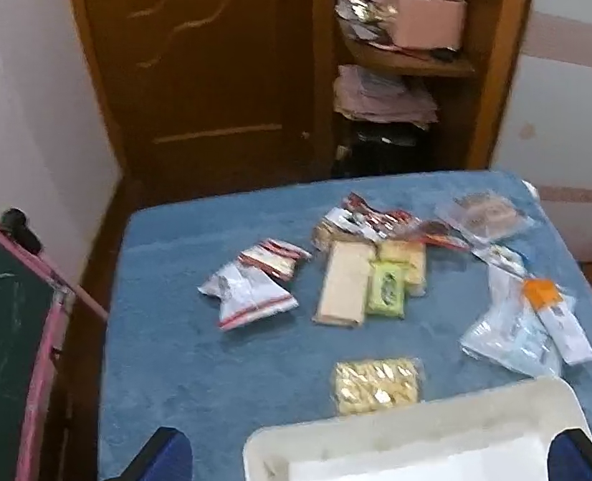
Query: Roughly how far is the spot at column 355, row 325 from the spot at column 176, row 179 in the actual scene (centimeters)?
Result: ~150.0 centimeters
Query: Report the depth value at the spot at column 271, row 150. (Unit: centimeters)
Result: ~179.7 centimeters
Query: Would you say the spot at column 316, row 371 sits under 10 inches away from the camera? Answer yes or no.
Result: no
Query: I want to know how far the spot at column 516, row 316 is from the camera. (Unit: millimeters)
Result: ~463 millimeters
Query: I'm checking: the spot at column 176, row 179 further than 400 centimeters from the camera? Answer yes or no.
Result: no
